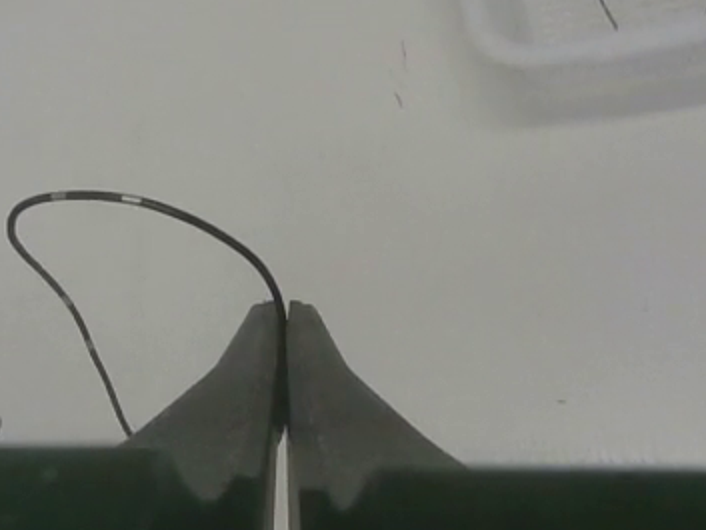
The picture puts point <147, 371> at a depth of 569 millimeters.
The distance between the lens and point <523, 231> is 546 millimeters.
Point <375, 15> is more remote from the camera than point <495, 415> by 119 millimeters.
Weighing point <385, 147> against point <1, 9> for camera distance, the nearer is point <385, 147>.
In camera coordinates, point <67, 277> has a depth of 612 millimeters.
